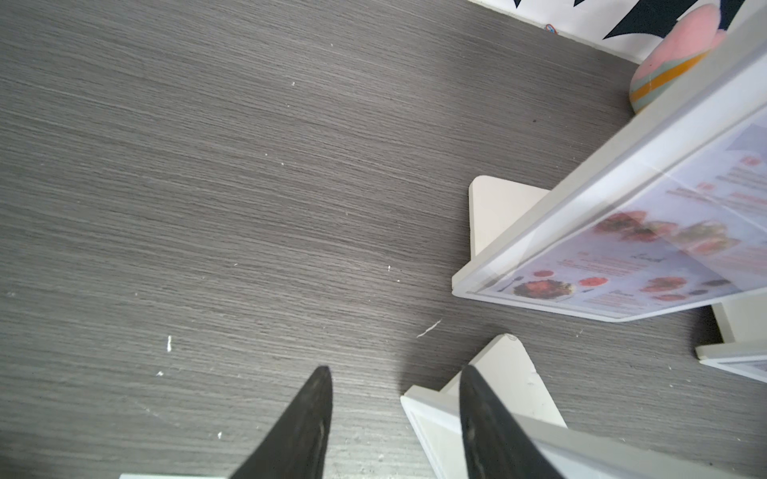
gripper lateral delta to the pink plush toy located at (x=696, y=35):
Right 280mm
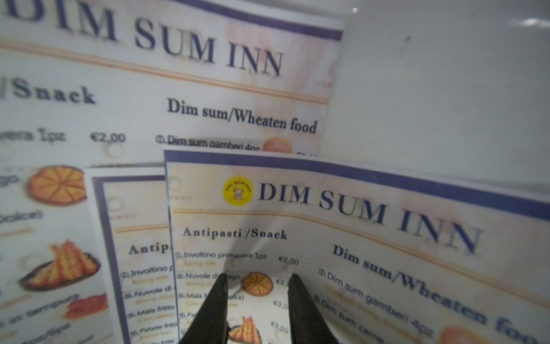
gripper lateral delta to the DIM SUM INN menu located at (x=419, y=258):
Right 55mm
